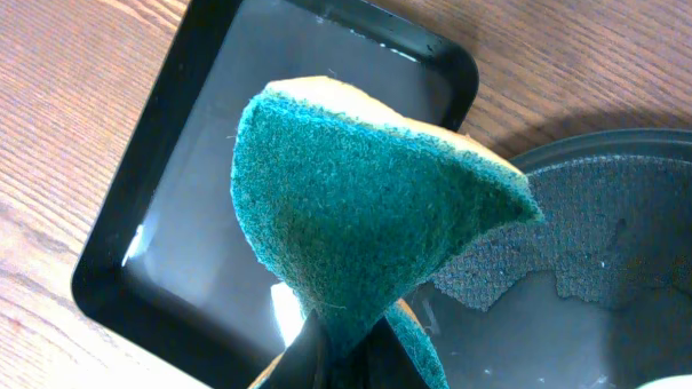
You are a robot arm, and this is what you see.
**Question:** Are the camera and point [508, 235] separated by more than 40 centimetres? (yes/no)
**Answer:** No

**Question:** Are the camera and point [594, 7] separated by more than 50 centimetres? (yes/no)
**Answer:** No

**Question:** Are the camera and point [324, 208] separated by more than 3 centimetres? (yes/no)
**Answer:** Yes

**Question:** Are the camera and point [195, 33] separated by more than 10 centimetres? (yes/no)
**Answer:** Yes

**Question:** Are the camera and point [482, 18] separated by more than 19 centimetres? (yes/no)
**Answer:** Yes

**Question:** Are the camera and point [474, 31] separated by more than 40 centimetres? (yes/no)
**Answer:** No

